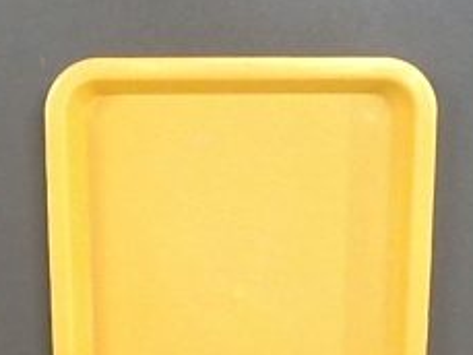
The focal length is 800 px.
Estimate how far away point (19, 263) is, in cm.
59.0
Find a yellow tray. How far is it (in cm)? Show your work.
Location: (240, 287)
Edges: (50, 289), (430, 289)
Size in pixels = 430 - 50 = 380 px
Physical size: about 26.6 cm
Depth = focal length * physical size / size in pixels = 800 * 26.6 / 380 = 56.0 cm
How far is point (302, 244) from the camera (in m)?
0.58
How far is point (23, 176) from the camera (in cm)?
58.0
